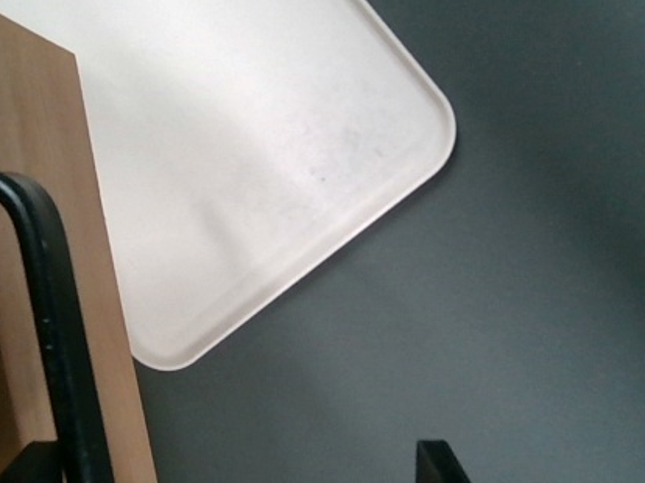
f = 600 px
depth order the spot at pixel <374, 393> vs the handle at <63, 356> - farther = the spot at pixel <374, 393>
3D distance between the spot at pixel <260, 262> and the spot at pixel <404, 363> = 4.6 inches
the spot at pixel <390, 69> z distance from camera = 15.3 inches
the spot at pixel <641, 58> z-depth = 14.7 inches
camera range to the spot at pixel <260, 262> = 16.0 inches
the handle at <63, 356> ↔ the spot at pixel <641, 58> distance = 14.5 inches
